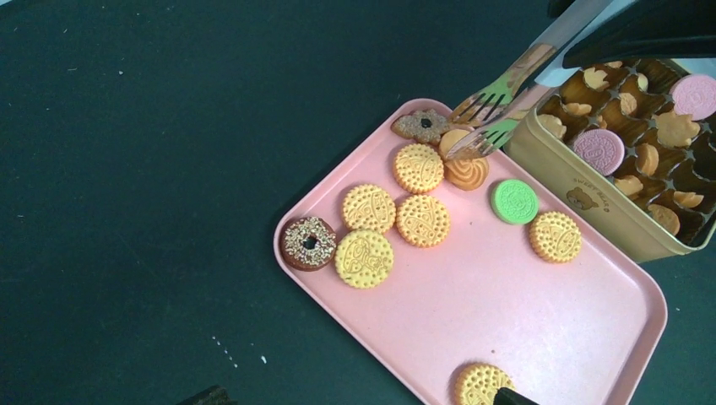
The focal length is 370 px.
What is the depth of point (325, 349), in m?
0.284
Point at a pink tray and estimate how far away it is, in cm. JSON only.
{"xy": [562, 322], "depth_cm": 31.6}
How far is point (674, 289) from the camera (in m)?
0.345
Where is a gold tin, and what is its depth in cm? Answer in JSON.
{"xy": [615, 213], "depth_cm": 32.0}
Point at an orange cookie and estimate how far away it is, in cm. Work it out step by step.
Position in the image: (419, 170)
Edges: (393, 169), (443, 169)
Span in pixels = 443 - 393 = 50 px
Real span ≈ 4.7 cm
Distance from the camera = focal length * real span / span in pixels = 370 * 4.7 / 50 = 34.8 cm
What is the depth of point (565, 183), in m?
0.339
